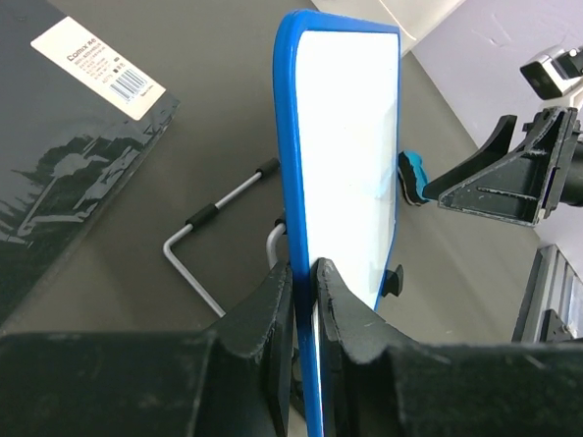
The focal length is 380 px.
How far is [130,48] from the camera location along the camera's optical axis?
0.321m

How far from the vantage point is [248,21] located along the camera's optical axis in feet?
1.450

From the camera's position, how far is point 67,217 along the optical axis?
23.3 centimetres

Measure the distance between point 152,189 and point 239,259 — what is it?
0.084m

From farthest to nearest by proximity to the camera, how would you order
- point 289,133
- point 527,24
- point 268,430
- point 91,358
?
point 527,24 → point 289,133 → point 268,430 → point 91,358

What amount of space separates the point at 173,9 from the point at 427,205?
0.379 m

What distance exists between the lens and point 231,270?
0.295 metres

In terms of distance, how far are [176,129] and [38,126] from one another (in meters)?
0.099

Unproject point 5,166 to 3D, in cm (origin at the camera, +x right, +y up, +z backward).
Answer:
(-16.4, 3.0, -22.3)

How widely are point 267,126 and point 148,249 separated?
0.604ft

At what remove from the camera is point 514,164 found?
0.318 meters

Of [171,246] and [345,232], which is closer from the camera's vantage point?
[345,232]

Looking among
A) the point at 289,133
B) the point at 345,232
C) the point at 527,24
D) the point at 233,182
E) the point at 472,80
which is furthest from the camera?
the point at 472,80

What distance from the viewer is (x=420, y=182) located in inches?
19.12

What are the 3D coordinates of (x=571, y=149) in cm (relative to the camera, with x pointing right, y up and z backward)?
(23.5, 5.8, -31.2)

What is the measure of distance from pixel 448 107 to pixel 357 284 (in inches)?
24.56

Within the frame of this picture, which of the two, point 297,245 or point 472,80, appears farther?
point 472,80

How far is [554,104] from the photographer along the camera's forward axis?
340 mm

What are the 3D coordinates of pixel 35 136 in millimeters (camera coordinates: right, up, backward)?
(-158, 51, -238)

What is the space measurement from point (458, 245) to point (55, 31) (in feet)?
1.634

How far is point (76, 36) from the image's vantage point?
0.917 ft

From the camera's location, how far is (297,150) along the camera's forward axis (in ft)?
0.365

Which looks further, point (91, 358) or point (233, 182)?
point (233, 182)
